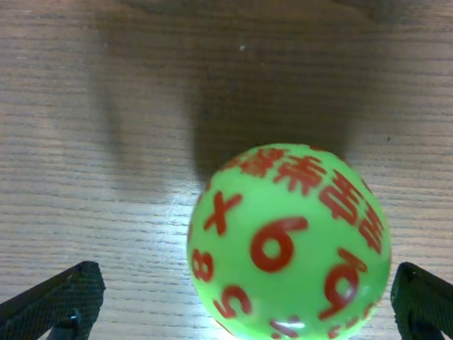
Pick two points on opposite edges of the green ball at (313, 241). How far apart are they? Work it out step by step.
Physical size ≈ 5.9 cm
Endpoints: (188, 241), (389, 241)
Apparent size = 389 - 188 = 201 px
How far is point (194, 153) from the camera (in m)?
0.131
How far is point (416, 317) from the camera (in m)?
0.086
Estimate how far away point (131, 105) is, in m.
0.124
